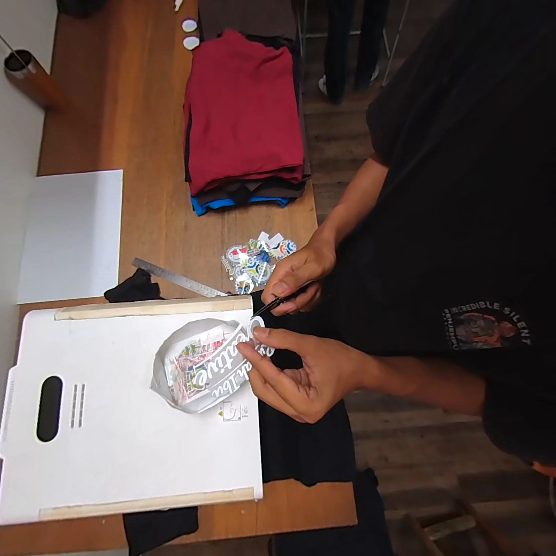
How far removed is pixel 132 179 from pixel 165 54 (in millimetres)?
516

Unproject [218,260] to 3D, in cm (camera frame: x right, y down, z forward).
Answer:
(-18.2, -5.4, 75.7)

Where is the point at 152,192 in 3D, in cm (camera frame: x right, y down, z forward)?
(-40.1, -27.5, 79.6)

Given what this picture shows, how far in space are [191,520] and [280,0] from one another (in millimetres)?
1900

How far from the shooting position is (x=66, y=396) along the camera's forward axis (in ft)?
1.685

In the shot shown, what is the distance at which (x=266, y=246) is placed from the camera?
30.07 inches

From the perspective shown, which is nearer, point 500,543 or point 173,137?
point 173,137

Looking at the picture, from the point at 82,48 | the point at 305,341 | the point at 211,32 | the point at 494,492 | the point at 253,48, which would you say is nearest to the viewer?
the point at 305,341

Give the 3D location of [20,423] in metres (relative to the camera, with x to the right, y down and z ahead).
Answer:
(-0.518, 0.293, 0.499)

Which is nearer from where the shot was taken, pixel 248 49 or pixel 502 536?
pixel 248 49

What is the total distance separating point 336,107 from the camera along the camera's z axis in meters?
1.859

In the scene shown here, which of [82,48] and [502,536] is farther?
[502,536]

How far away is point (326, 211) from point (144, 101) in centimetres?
113.0

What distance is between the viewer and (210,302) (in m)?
0.564

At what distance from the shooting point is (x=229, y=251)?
29.58 inches

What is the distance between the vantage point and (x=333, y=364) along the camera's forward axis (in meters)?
0.253

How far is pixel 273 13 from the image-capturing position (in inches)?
44.13

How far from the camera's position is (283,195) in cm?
74.5

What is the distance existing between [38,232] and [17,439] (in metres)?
0.600

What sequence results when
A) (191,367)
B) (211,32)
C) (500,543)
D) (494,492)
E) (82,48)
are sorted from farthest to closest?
(494,492) → (500,543) → (211,32) → (82,48) → (191,367)

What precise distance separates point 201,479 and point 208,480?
0.045ft

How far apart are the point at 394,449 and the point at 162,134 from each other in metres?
1.818

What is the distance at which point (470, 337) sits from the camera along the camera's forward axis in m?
0.247
